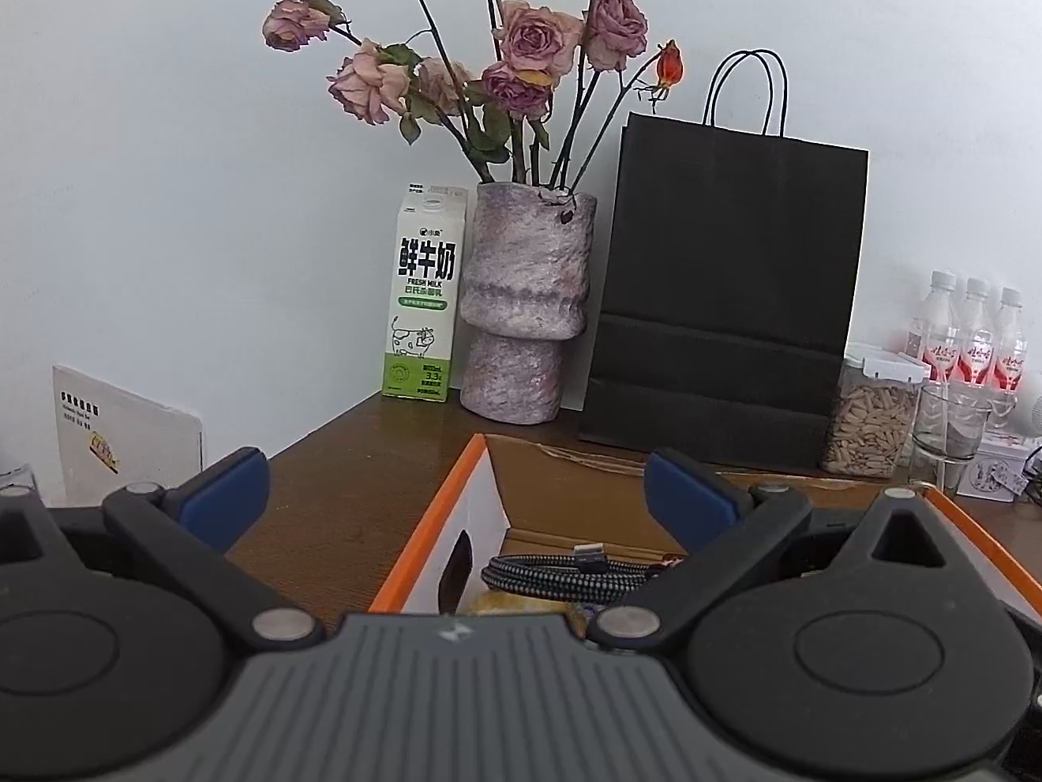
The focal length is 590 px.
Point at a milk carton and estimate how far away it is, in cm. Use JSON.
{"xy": [433, 214], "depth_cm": 62.2}
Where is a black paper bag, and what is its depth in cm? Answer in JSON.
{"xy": [736, 236], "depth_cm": 52.0}
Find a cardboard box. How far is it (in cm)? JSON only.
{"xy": [508, 496], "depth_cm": 36.9}
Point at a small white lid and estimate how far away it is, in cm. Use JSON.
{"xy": [877, 364], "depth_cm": 47.4}
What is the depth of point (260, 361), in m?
0.821
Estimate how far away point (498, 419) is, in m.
0.608
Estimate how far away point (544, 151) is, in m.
0.575
